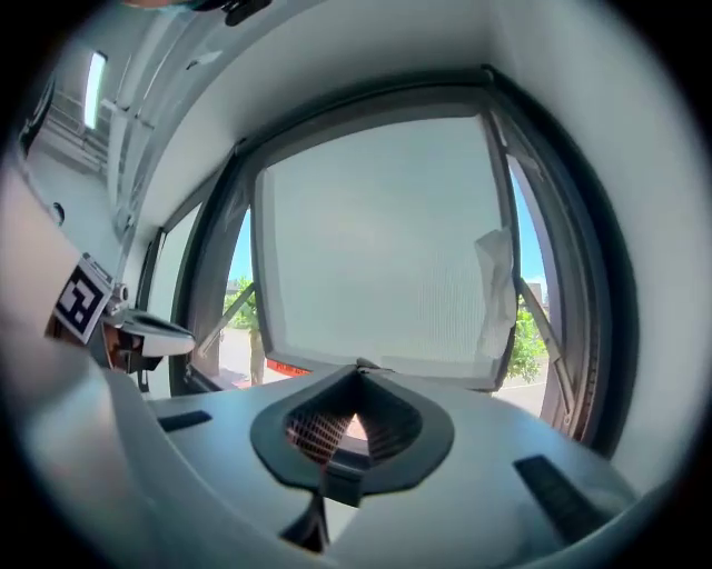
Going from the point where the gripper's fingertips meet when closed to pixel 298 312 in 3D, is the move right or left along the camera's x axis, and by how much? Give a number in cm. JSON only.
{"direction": "left", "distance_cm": 19.0}

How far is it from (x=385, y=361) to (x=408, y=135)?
0.661 metres

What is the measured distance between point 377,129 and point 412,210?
29.0 centimetres

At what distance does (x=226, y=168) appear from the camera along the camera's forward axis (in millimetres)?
444

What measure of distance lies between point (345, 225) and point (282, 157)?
1.270 ft

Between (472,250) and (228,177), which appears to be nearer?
(472,250)

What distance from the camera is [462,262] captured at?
36.7 cm

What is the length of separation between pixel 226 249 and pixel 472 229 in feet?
2.392

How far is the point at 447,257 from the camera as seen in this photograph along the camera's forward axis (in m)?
0.379

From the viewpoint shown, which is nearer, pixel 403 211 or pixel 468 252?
pixel 468 252

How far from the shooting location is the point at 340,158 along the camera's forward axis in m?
0.454

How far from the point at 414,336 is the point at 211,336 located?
60.7 cm

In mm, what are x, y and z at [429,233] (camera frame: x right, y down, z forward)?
(183, -116, 390)

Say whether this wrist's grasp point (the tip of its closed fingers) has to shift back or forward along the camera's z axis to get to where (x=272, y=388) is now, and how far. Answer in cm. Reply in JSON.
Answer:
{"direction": "back", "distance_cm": 3.9}

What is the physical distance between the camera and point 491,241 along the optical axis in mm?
320

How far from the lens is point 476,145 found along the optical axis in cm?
31.5

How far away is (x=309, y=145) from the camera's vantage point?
1.534 feet

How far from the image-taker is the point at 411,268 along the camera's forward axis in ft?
1.358

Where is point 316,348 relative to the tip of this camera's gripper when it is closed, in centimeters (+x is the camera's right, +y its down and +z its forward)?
(-12.8, 17.9, 43.5)

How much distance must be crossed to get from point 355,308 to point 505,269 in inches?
15.03

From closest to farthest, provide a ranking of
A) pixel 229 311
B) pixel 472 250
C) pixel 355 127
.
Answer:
pixel 472 250 < pixel 355 127 < pixel 229 311

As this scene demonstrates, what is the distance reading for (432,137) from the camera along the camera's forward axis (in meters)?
0.356

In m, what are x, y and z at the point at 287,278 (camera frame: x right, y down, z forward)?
(-0.238, -0.008, 0.557)

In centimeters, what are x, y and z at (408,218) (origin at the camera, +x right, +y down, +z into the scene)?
(13.4, -15.9, 40.5)

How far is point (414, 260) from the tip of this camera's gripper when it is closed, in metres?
0.355

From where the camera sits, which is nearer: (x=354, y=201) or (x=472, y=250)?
(x=472, y=250)

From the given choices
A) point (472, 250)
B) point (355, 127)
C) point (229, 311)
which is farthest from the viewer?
point (229, 311)
